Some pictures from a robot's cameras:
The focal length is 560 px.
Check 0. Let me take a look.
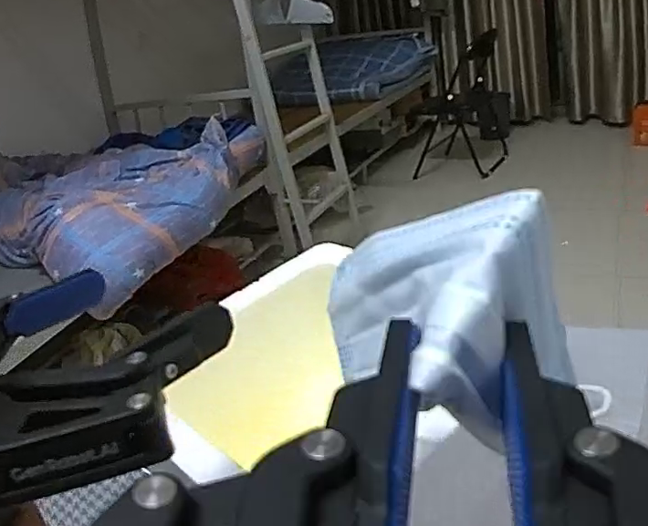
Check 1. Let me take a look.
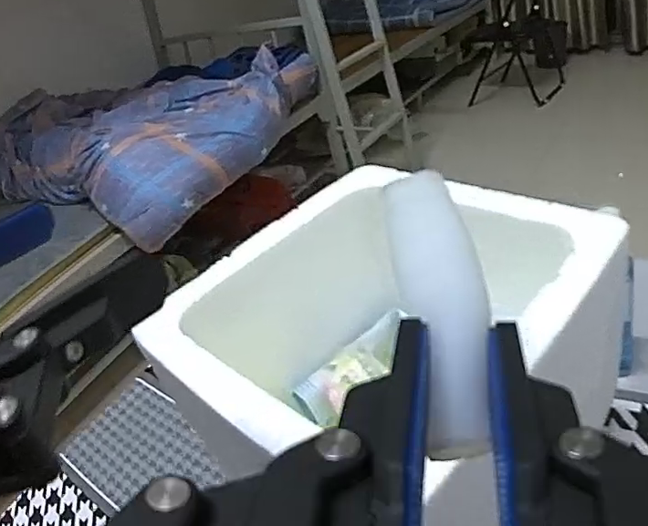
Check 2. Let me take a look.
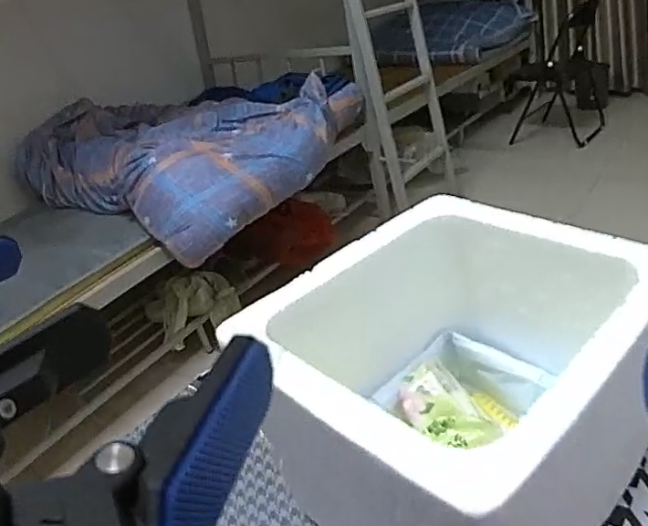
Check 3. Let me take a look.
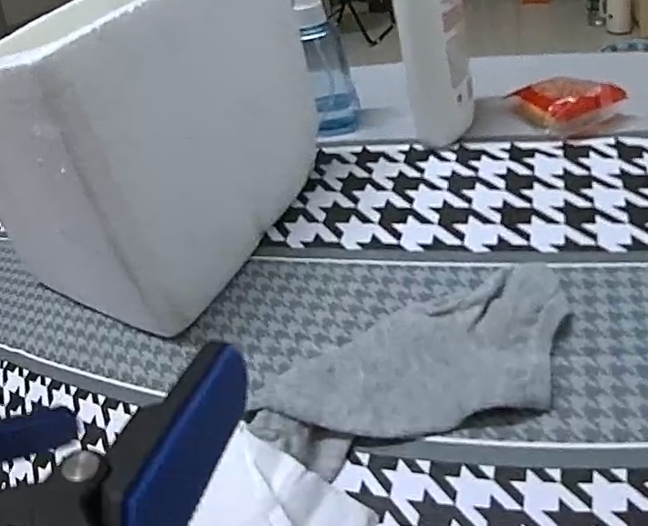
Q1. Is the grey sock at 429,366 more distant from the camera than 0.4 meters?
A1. No

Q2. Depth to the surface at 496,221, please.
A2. Approximately 0.30 meters

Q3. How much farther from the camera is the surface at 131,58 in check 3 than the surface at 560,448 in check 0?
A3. 0.16 meters

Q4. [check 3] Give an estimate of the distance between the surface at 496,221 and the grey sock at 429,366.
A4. Approximately 0.11 meters

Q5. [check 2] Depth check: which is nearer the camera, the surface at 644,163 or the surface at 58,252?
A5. The surface at 58,252

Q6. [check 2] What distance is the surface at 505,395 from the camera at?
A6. Approximately 0.34 meters

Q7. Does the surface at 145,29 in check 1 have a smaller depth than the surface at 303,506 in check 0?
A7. No

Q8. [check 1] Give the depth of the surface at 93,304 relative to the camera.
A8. Approximately 0.14 meters

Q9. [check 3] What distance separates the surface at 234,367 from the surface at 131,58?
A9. Approximately 0.18 meters

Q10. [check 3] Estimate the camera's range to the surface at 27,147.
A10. Approximately 0.24 meters

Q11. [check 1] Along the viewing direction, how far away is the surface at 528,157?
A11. Approximately 2.24 meters

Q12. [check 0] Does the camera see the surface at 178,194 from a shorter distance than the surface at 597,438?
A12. No

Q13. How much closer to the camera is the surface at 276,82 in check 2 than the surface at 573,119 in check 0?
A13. 1.24 meters

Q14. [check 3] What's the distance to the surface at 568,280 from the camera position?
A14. Approximately 0.25 meters

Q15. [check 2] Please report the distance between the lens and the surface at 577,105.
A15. Approximately 3.14 meters

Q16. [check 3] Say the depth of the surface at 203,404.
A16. Approximately 0.10 meters

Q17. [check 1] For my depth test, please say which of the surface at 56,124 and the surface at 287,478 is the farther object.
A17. The surface at 56,124

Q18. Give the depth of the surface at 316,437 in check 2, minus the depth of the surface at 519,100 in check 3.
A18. -0.15 meters

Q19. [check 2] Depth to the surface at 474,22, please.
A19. Approximately 3.14 meters

